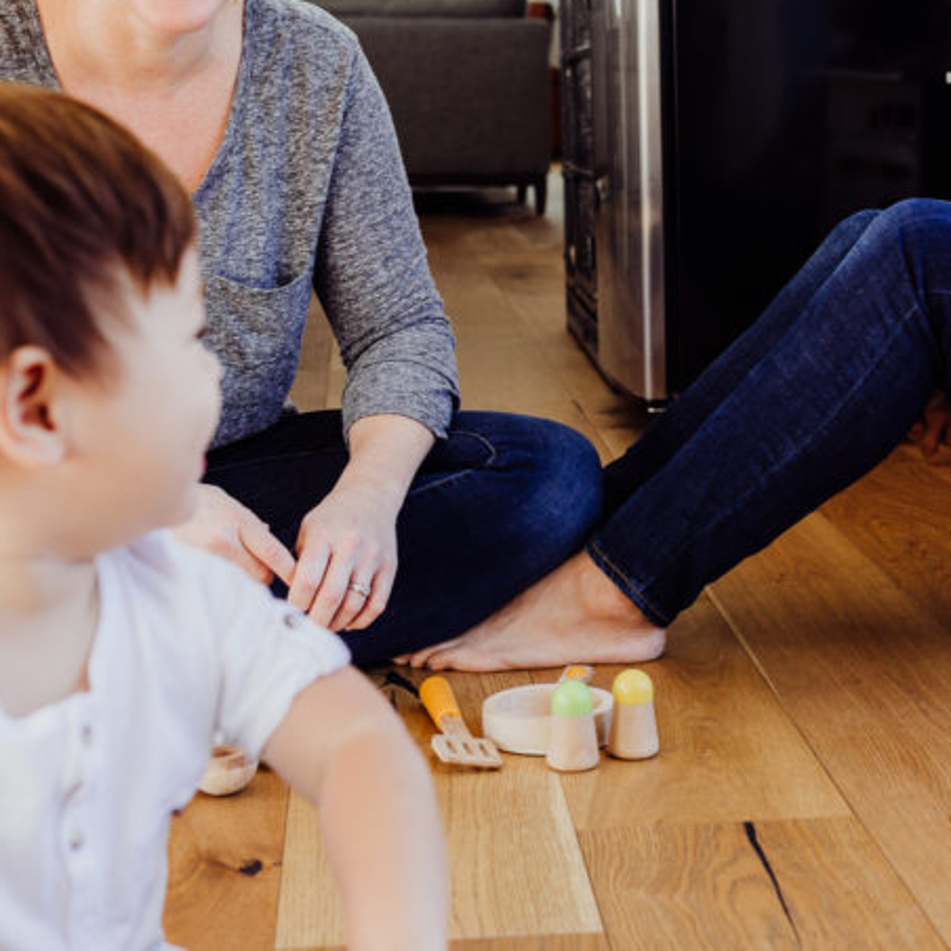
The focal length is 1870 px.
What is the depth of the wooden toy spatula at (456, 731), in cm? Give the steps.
Edge pixels: (426, 676), (494, 769)
True span ~ 8.7 cm
Apparent span = sqrt((494 - 426)**2 + (769 - 676)**2) = 115 px
Distance from the camera = focal length * true span / apparent span = 1870 * 8.7 / 115 = 141.5 cm
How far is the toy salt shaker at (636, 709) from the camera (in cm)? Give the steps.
Edge pixels: (633, 668), (633, 761)
True span ~ 7.0 cm
Apparent span = 761 - 668 = 93 px
Distance from the camera = focal length * true span / apparent span = 1870 * 7.0 / 93 = 140.8 cm
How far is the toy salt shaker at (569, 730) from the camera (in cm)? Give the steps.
Edge pixels: (567, 676), (567, 773)
True span ~ 7.1 cm
Apparent span = 773 - 676 = 97 px
Distance from the camera = focal length * true span / apparent span = 1870 * 7.1 / 97 = 136.9 cm
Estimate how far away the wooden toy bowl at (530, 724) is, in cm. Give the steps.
Edge pixels: (480, 718), (610, 718)
True span ~ 10.0 cm
Apparent span = 610 - 480 = 130 px
Distance from the camera = focal length * true span / apparent span = 1870 * 10.0 / 130 = 143.8 cm
